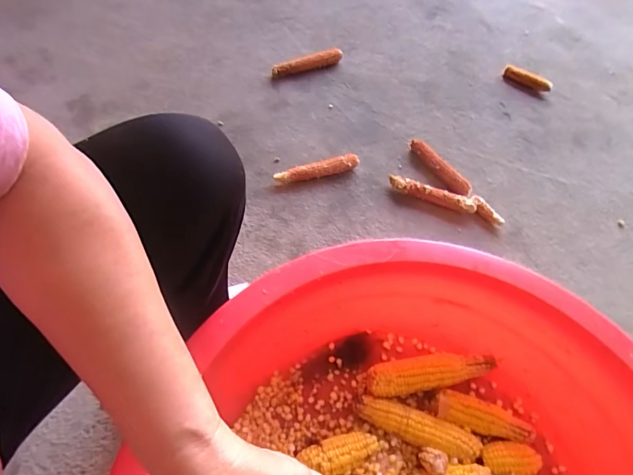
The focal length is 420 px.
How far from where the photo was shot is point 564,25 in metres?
1.244

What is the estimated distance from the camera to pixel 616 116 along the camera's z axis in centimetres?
104.0

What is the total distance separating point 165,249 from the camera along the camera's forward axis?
1.173 feet

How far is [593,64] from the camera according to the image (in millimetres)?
1157

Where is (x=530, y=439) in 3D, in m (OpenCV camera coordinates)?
(0.312, 0.294, 0.632)

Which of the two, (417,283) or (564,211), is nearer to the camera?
(417,283)

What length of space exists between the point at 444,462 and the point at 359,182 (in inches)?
20.02

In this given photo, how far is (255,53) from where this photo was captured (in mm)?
1015

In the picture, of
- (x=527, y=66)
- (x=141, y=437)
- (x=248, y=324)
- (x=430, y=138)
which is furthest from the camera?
(x=527, y=66)

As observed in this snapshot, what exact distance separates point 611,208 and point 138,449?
992 mm

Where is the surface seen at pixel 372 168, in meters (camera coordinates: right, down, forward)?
(0.119, -0.148, 0.888)

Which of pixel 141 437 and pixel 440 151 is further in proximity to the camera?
pixel 440 151

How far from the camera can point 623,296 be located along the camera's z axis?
2.616 feet

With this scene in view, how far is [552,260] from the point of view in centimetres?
82.7

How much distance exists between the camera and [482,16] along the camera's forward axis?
3.954 ft

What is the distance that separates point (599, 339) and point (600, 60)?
3.167 feet

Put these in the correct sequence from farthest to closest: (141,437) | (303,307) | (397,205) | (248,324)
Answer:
(397,205) > (303,307) > (248,324) > (141,437)

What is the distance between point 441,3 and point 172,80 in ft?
2.632

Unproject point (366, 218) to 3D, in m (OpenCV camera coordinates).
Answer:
(0.098, -0.040, 0.829)

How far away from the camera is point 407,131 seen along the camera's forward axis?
96.2 centimetres

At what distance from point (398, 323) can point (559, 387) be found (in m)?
0.245

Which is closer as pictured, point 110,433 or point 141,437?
point 141,437

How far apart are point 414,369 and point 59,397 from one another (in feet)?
1.512
